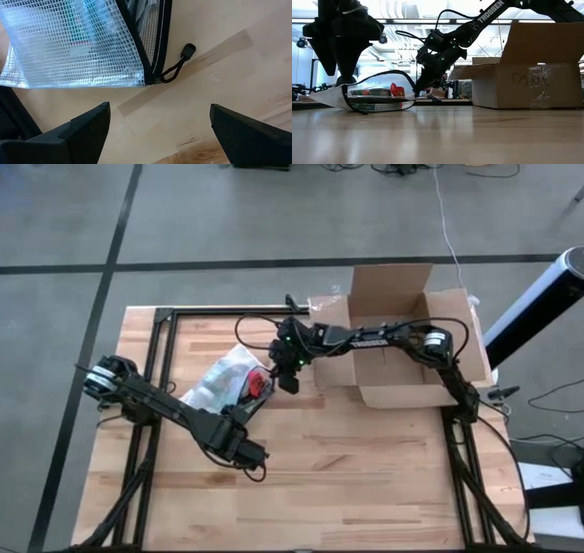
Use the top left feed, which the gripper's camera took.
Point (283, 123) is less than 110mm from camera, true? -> No.
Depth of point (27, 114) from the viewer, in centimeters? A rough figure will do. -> The camera is 23cm from point (27, 114).
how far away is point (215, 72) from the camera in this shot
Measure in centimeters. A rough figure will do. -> Estimated at 16cm.
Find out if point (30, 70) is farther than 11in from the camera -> No.
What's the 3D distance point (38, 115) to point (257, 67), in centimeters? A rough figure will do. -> Around 31cm, point to point.
